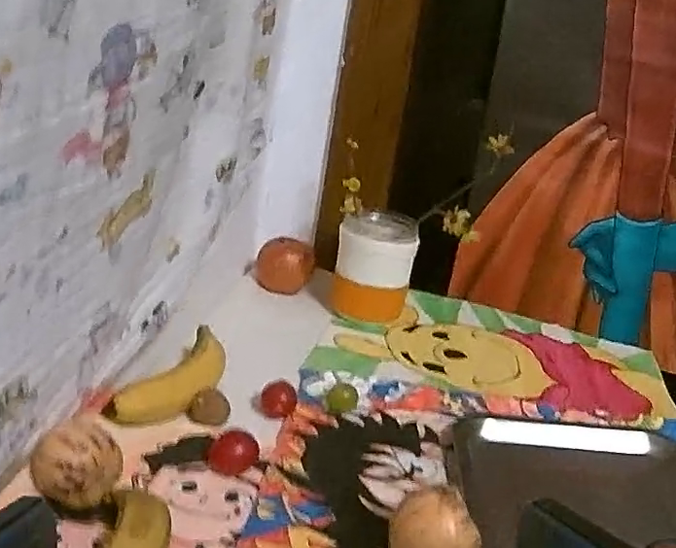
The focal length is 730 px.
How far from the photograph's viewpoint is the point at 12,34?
255 millimetres

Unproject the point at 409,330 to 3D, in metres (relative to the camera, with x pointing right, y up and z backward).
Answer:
(0.074, -0.059, -0.748)

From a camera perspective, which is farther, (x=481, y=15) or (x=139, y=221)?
(x=481, y=15)

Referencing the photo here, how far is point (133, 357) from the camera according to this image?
0.534 m

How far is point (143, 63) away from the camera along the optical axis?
379 mm

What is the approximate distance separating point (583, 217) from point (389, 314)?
0.395 meters

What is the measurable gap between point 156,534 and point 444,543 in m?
0.152

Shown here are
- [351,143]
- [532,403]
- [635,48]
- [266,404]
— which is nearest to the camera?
[266,404]

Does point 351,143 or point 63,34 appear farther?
point 351,143

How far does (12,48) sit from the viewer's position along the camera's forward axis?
0.842ft

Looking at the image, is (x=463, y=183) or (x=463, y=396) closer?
(x=463, y=396)

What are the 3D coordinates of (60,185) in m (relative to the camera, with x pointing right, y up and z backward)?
(-0.131, 0.044, -0.325)

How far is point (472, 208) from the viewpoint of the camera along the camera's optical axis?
1.012m

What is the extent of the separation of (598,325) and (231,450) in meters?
0.733

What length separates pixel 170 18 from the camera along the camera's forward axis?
0.396 meters

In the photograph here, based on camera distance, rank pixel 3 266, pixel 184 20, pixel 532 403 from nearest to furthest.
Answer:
1. pixel 3 266
2. pixel 184 20
3. pixel 532 403

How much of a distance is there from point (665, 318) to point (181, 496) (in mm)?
823

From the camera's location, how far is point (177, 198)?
1.709 ft

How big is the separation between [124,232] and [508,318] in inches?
20.19

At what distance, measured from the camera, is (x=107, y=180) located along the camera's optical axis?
0.374 metres

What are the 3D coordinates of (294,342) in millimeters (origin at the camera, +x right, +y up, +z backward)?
(-40, -63, -667)

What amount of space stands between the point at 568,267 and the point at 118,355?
726 mm

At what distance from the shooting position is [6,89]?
0.262 m
